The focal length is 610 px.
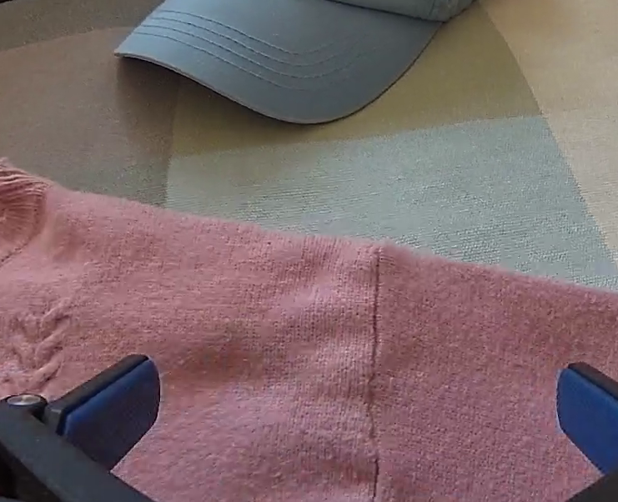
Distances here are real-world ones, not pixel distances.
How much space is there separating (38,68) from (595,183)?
11.93 inches

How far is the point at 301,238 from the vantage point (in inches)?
8.86

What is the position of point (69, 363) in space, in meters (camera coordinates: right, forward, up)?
(-0.083, 0.201, -0.039)

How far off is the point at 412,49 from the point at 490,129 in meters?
0.07

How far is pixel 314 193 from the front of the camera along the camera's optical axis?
25.3 cm

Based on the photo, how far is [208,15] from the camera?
0.925 ft

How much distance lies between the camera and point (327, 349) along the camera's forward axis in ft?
0.64

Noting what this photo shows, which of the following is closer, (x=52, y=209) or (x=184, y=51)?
(x=52, y=209)

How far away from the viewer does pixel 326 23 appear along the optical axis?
28.7cm

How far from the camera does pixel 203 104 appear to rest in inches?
11.53

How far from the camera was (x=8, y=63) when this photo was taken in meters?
0.34

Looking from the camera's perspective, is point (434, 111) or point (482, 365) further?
point (434, 111)

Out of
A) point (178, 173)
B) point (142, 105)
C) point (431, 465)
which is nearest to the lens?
point (431, 465)

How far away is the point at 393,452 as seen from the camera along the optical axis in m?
0.17

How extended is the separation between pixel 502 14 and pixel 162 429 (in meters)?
0.28

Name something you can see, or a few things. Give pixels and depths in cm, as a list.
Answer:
- sweater (298, 356): 19.4 cm
- light blue cap (331, 7): 29.1 cm

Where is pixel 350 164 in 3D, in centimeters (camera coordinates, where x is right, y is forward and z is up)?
(1.8, 26.3, 3.7)

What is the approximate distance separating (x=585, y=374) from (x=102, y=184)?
0.715 feet
